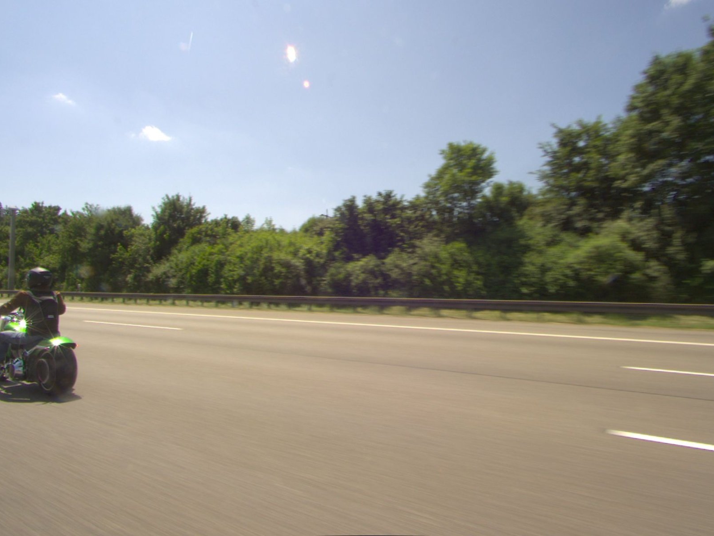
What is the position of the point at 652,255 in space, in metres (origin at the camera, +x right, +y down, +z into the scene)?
(13.46, -0.55, 19.56)

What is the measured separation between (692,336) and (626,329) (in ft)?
6.08

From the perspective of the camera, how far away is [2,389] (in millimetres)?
6179

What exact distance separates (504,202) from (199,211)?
28.7 meters

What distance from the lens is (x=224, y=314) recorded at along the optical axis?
1932 cm

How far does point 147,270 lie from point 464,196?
28.4 metres

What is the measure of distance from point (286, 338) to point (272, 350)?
6.42ft

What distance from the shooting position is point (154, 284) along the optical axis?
37455 millimetres

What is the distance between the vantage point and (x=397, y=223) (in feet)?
88.4

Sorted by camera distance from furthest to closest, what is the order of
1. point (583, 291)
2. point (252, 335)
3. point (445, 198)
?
point (445, 198), point (583, 291), point (252, 335)

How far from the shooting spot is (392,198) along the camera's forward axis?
94.9 feet

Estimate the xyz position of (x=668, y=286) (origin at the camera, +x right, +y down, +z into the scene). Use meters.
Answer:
(13.31, 0.79, 18.29)

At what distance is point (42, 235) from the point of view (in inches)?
2088

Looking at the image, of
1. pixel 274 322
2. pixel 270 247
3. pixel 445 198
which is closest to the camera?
pixel 274 322

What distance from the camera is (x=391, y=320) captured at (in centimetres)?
1605

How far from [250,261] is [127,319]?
45.0ft

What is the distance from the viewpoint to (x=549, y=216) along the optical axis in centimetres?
2390

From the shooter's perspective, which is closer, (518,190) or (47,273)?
(518,190)

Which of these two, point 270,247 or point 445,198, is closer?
point 445,198

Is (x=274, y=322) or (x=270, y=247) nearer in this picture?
(x=274, y=322)

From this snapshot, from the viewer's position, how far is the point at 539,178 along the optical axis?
26548 mm

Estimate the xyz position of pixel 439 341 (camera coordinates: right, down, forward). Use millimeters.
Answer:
(2025, 1734, 10615)

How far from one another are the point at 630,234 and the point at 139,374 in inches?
822
